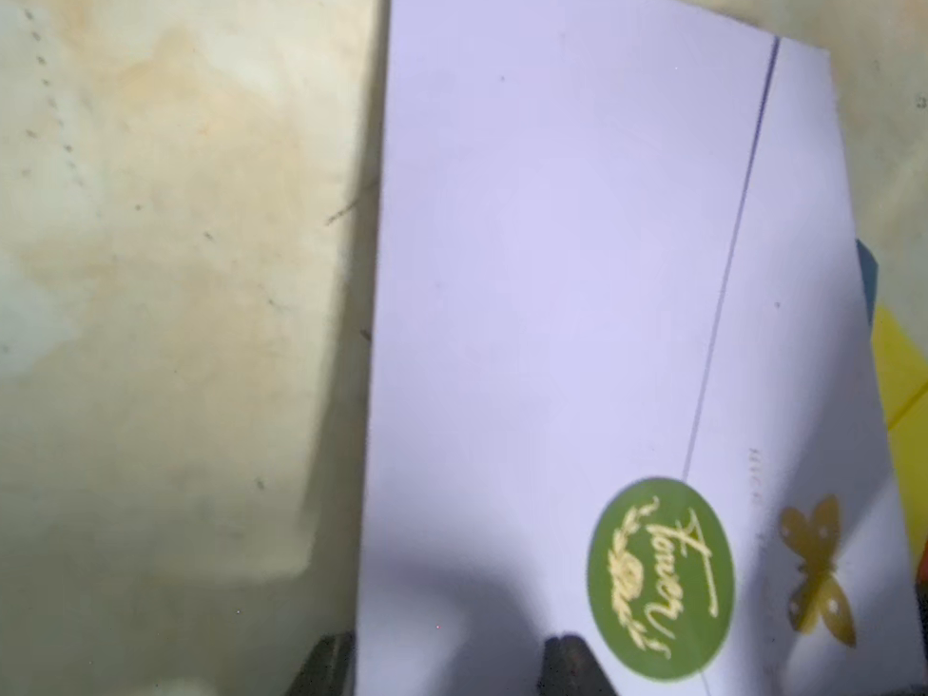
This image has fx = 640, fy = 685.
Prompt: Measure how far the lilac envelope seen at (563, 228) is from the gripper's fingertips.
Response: 7.0 centimetres

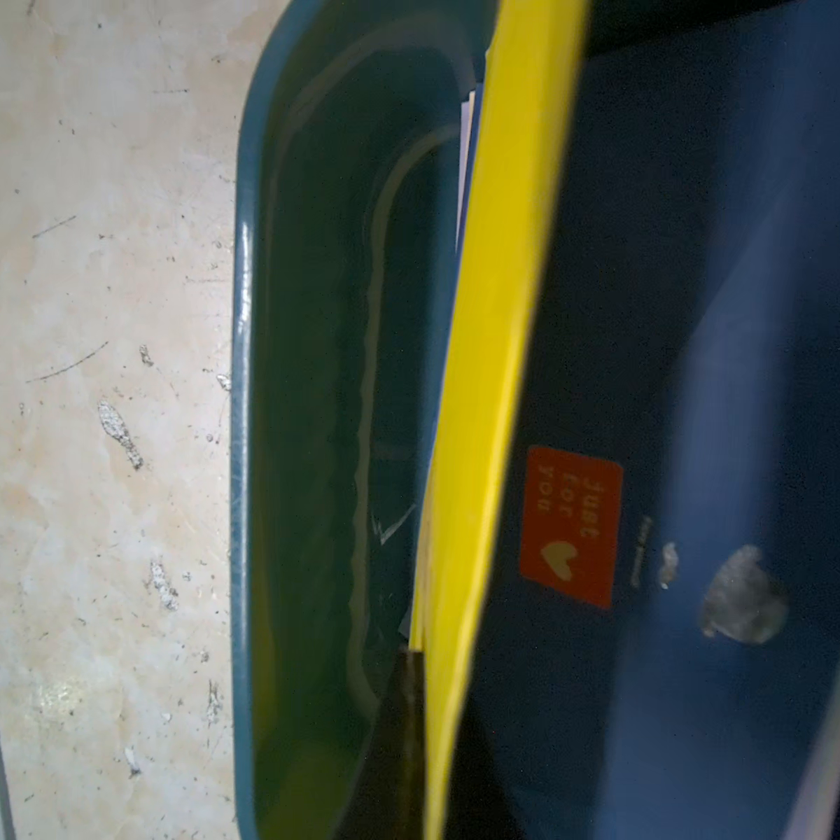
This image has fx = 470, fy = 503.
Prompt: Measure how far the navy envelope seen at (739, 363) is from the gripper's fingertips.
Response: 9.1 centimetres

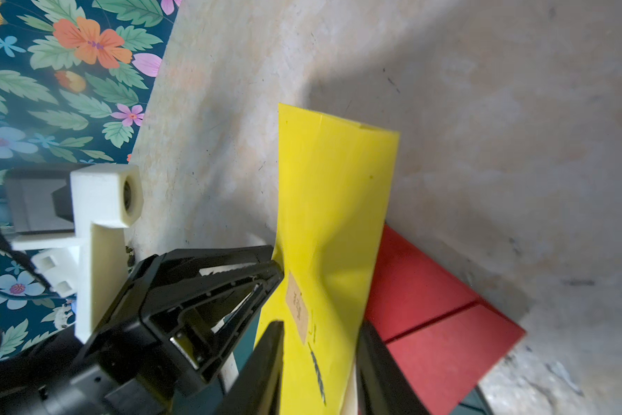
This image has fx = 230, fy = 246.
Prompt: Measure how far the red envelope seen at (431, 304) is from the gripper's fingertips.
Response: 6.1 centimetres

